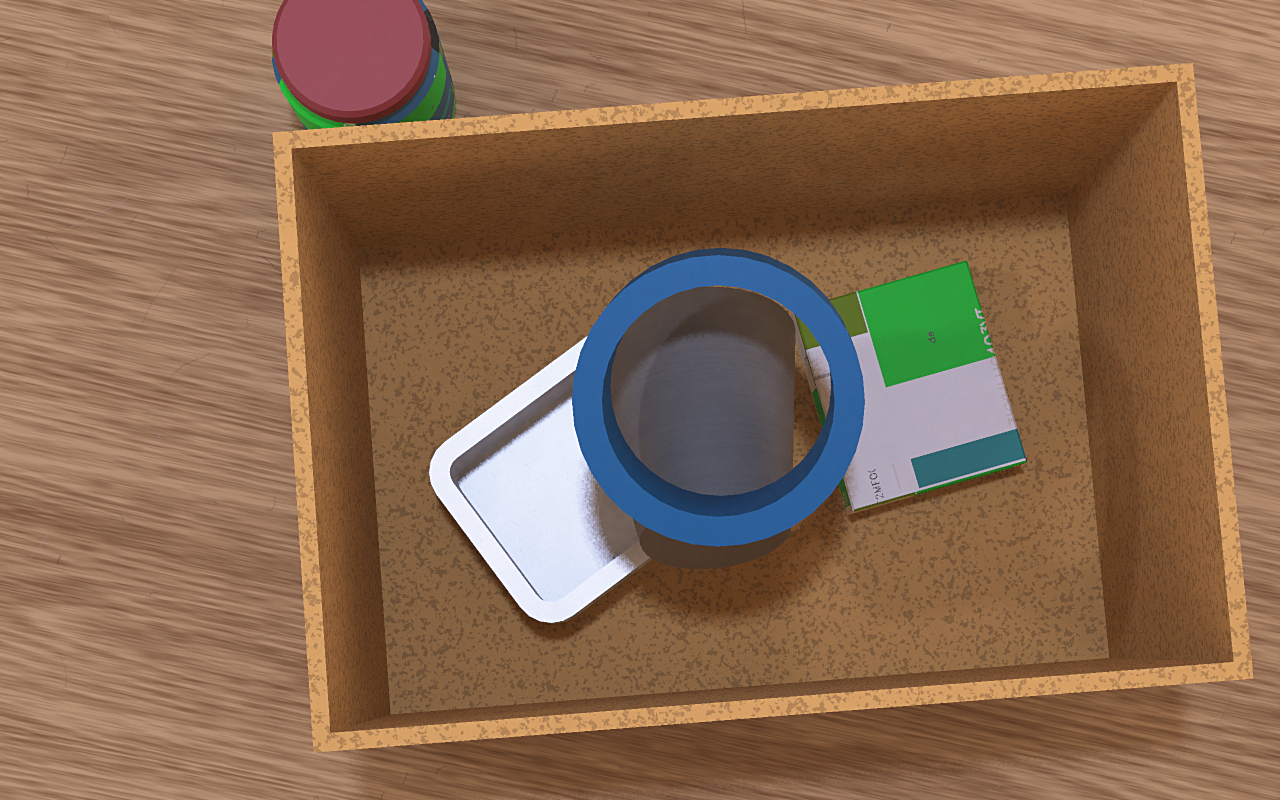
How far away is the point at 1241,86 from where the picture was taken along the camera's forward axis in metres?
1.082

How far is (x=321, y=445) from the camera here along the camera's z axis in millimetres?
876

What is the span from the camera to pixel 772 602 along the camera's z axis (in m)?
1.058

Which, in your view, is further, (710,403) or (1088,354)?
(1088,354)

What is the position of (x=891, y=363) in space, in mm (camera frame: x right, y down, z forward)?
(99, -14, 1038)

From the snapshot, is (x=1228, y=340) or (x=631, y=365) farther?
(x=1228, y=340)

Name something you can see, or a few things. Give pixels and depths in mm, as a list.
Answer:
- cup (708, 405): 926 mm

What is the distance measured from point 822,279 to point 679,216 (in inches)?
2.57

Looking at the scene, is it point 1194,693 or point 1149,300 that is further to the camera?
point 1194,693

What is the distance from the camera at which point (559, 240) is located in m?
1.071

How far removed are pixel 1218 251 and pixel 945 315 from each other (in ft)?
0.406

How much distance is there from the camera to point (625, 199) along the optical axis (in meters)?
1.003

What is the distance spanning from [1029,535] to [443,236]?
10.41 inches

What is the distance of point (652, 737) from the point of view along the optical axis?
105.6 centimetres

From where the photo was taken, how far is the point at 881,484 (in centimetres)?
103.4

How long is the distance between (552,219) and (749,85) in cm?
10.8

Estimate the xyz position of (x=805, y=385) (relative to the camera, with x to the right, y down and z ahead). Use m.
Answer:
(0.067, -0.006, 1.066)

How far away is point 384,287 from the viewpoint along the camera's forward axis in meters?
1.069
